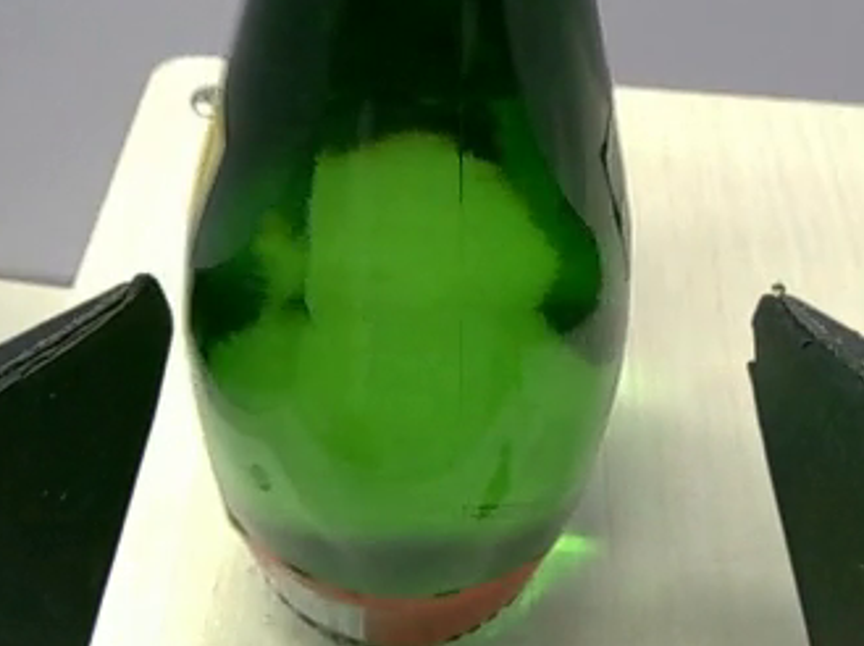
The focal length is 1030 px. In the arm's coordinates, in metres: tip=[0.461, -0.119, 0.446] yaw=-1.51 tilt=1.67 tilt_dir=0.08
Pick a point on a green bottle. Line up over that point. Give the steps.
Green bottle: at (410, 303)
Going straight down, the gripper lands at: (456, 312)
Gap right in the picture ≈ -0.007 m
Gap up in the picture ≈ -0.015 m
Picture right, in the arm's axes = (cos(yaw), sin(yaw)) = (cos(-1.51), sin(-1.51)) = (0.061, -0.998)
Picture up, in the arm's axes = (-sin(yaw), cos(yaw)) = (0.998, 0.061)
Move = gap right × picture right + gap up × picture up = -0.007 × (0.061, -0.998) + (-0.015) × (0.998, 0.061) = (-0.015, 0.006) m
Goal = tip + move = (0.461, -0.119) + (-0.015, 0.006) = (0.446, -0.113) m
Length of the move = √((-0.015)² + 0.006²) = 0.016 m
Lined up to begin with (within 0.02 m)? 0.016 < 0.02, so yes
